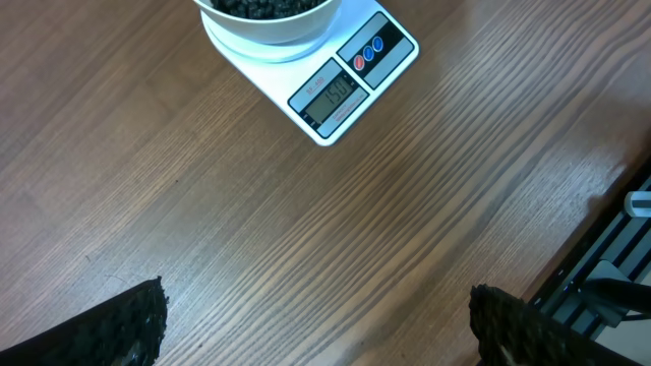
Input: Side offset from my fingertips to the grey LCD located at (330,99)?
Output: 0.3 centimeters to the right
Input: Along the gripper's pointing direction, how far is the fingertip plane from the grey LCD located at (330,99)?
Output: roughly 26.5 centimeters
